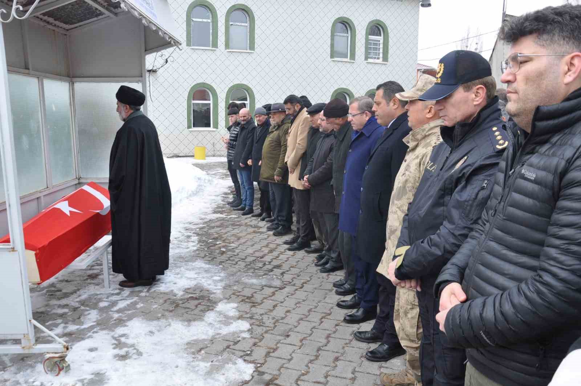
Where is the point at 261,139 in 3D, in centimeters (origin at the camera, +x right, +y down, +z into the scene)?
(-54, -100, 877)

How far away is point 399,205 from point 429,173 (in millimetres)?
551

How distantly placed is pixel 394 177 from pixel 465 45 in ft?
174

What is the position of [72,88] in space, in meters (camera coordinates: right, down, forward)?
(-2.87, -1.37, 6.20)

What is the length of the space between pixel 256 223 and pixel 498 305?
7.13 metres

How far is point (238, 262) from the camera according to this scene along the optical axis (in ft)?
20.1

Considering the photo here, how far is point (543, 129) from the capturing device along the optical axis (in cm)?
152

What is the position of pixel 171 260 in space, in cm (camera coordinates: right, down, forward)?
(-154, 87, 611)

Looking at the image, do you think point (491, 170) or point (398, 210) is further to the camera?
point (398, 210)

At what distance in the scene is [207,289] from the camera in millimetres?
5098

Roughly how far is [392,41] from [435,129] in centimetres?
2096

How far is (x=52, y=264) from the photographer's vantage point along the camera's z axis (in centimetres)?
388

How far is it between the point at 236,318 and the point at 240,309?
0.24 meters

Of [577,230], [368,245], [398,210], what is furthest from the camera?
[368,245]

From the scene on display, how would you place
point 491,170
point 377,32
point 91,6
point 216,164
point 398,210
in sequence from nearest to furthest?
point 491,170 → point 398,210 → point 91,6 → point 216,164 → point 377,32

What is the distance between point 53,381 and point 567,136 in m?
3.38

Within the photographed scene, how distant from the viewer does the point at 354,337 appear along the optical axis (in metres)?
3.98

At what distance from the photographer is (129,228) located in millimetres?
5039

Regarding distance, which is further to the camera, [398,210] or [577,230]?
[398,210]

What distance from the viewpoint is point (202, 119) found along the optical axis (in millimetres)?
20281

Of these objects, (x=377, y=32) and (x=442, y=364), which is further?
(x=377, y=32)

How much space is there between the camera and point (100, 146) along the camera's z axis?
6.47 m

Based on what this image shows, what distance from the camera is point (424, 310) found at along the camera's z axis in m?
2.53
